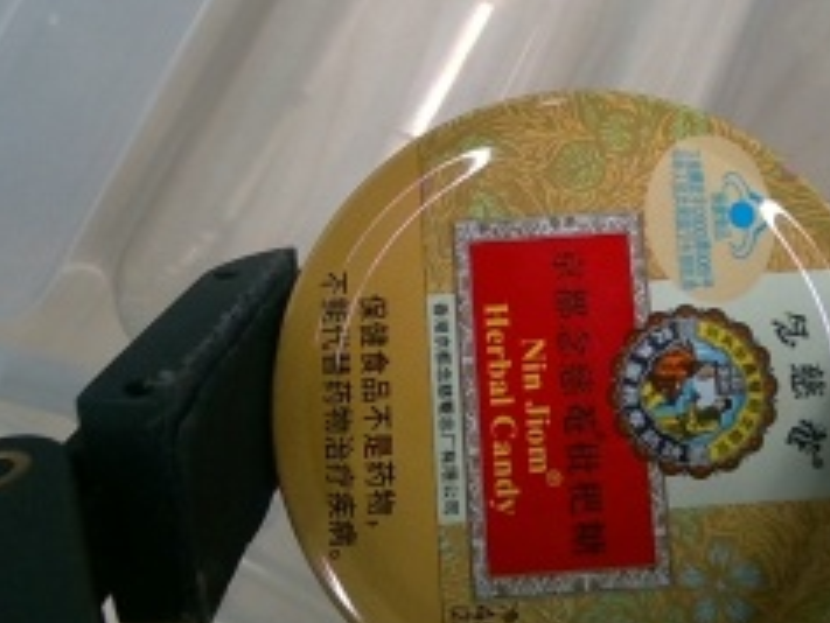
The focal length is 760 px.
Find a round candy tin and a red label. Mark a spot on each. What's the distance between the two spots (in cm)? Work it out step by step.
Round candy tin: pixel (593, 379), depth ~ 7.9 cm
Red label: pixel (565, 488), depth ~ 7.8 cm
Difference across the image ~ 1.1 cm
Depth difference = 7.9 - 7.8 = 0.1 cm
Straight-line distance = sqrt(difference across the image**2 + depth difference**2) = sqrt(1.1**2 + 0.1**2) = 1.1 cm
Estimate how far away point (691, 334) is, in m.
0.079
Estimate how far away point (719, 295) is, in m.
0.080
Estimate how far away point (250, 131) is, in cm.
22.3
